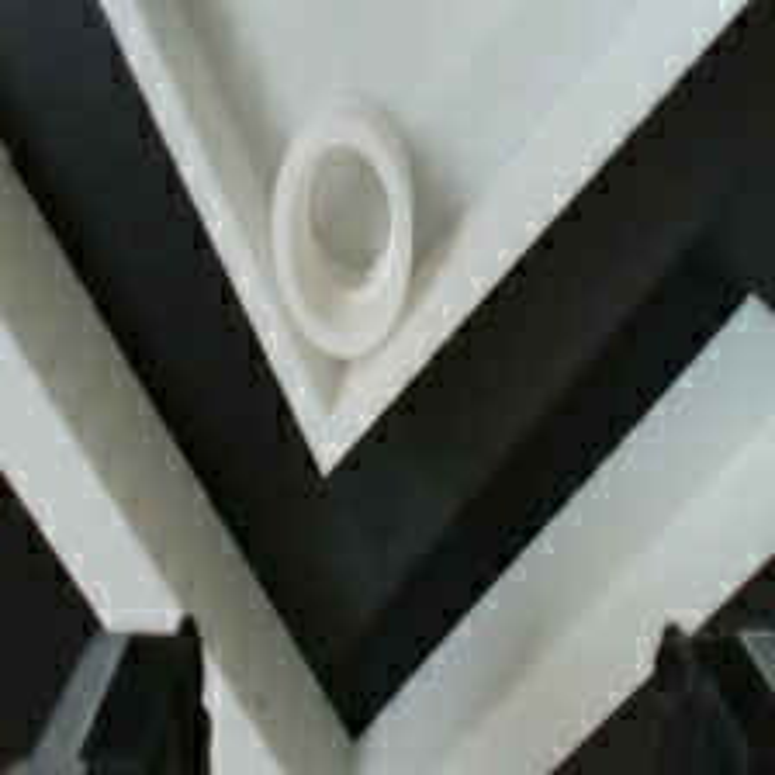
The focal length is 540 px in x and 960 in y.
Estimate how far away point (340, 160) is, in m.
0.150
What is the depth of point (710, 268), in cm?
15.3
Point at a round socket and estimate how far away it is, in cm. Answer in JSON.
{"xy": [347, 236], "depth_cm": 15.5}
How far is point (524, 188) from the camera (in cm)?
13.8
